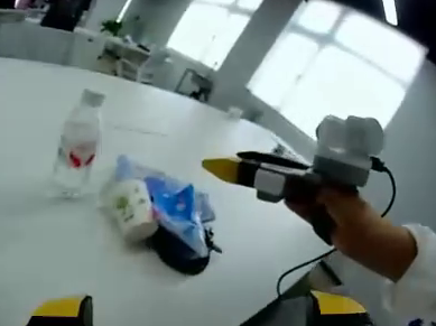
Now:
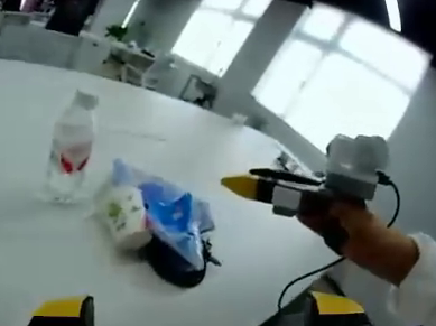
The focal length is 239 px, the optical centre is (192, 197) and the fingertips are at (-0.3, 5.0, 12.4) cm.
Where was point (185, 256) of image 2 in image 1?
[190, 244]
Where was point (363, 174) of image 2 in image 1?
[355, 158]
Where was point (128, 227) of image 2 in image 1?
[136, 219]
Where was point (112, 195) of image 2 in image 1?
[119, 189]
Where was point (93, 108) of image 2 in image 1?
[99, 105]
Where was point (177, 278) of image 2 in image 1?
[182, 265]
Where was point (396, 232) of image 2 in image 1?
[391, 222]
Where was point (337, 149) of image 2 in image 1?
[327, 131]
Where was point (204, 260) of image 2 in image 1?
[208, 248]
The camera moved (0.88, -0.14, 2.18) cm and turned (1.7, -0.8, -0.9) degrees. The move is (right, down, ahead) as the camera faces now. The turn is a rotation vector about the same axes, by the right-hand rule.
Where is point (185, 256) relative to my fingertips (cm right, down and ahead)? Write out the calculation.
Match in image 1: (190, 244)
Lens distortion: small
With the camera's turn undone = (190, 244) rotated by (-1.7, 0.8, 0.9) degrees = (193, 251)
Disparity in x = 193 - 185 = 8 px, too small to triangulate
Estimated depth ~ 33.1 cm
Right of the camera = (x - centre x) * depth / focal length = (185 - 192) * 33.1 / 239 = -1.0 cm
Down from the camera = (y - centre y) * depth / focal length = (256 - 197) * 33.1 / 239 = 8.2 cm
Offset = (right, down, depth) - fingertips = (-1.0, 8.2, 33.1) - (-0.3, 5.0, 12.4) = (-0.7, 3.2, 20.7) cm
Would the fingertips close on that exact spot? no
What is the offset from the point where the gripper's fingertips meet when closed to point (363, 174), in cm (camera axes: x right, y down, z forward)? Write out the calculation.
Match in image 1: (355, 158)
Lens distortion: too large to triangulate
Estimated depth ~ 21.0 cm
Right of the camera ~ 18.7 cm
Down from the camera ~ -2.6 cm
Offset = (right, down, depth) - fingertips = (18.7, -2.6, 21.0) - (-0.3, 5.0, 12.4) = (19.0, -7.6, 8.6) cm
Would the fingertips close on that exact spot? no
